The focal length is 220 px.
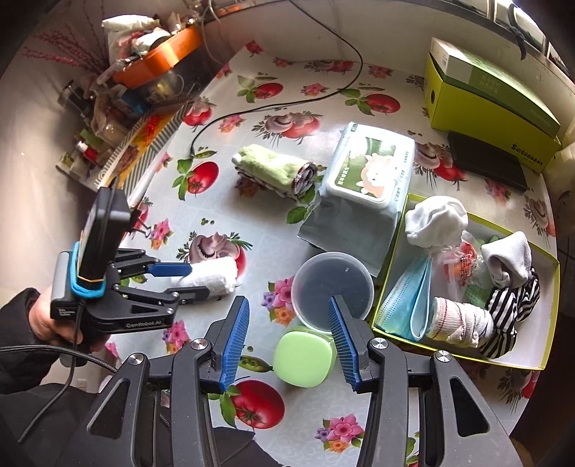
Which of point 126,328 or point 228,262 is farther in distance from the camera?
point 228,262

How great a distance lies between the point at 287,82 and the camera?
0.405m

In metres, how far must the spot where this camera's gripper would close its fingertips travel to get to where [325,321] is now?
0.062

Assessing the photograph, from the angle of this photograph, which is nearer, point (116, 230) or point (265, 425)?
point (116, 230)

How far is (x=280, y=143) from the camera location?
33.2 centimetres

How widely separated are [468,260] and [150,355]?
0.445m

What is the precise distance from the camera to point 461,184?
23.5 centimetres

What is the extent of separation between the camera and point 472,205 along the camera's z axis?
221mm

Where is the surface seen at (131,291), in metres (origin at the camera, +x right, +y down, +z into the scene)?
(-0.148, 0.045, 0.168)

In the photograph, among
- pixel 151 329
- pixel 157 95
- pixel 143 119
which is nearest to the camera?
pixel 151 329

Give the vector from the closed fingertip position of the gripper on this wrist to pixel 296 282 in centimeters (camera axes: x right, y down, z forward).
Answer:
(0.7, -0.3, 6.0)

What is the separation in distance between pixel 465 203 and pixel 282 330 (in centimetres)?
29.1

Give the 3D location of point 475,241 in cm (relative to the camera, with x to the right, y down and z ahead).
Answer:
(21.6, -0.3, 18.4)

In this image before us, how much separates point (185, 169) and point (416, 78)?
0.533 m

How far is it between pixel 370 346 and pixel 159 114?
763 mm

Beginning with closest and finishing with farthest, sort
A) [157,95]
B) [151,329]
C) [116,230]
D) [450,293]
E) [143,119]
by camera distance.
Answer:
[116,230], [151,329], [450,293], [157,95], [143,119]

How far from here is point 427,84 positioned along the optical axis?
0.892 feet

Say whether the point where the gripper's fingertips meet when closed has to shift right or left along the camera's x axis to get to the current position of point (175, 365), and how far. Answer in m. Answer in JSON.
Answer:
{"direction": "left", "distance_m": 0.040}

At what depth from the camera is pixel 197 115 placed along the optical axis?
396mm

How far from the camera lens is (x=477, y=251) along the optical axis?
179 mm

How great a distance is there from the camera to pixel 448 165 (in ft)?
0.818

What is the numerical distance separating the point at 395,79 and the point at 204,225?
1.617 feet

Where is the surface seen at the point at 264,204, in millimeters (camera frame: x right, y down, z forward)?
(-31, -54, 299)

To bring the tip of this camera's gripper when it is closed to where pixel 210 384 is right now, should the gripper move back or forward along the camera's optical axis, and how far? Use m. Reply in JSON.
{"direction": "back", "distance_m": 0.069}

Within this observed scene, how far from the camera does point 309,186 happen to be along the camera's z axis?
0.285m

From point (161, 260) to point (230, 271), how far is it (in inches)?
5.78
